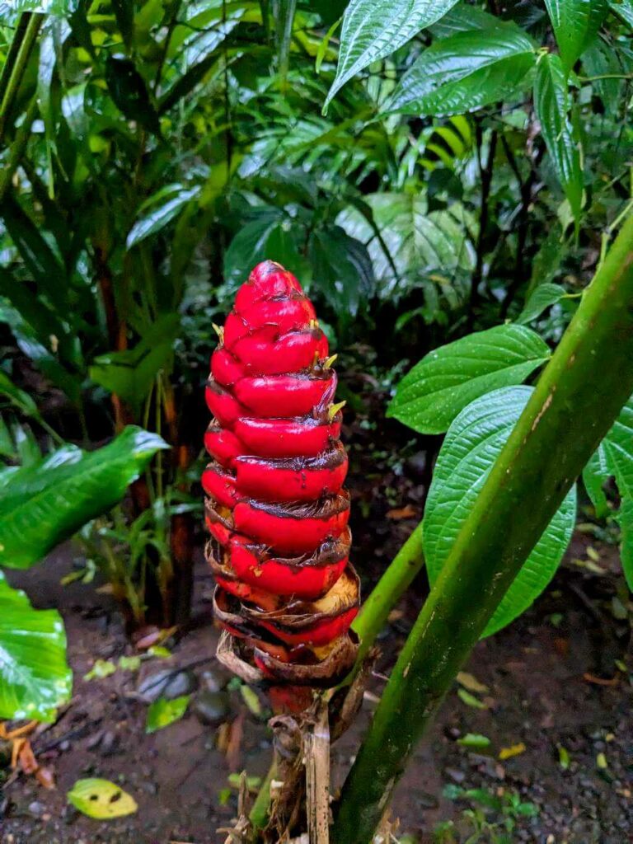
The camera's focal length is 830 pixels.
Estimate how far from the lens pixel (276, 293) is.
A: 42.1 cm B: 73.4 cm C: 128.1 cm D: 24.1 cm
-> A: 42.1 cm
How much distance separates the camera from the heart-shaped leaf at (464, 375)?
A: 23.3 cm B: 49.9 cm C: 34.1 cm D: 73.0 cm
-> B: 49.9 cm
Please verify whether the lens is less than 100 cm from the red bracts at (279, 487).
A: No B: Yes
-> B: Yes
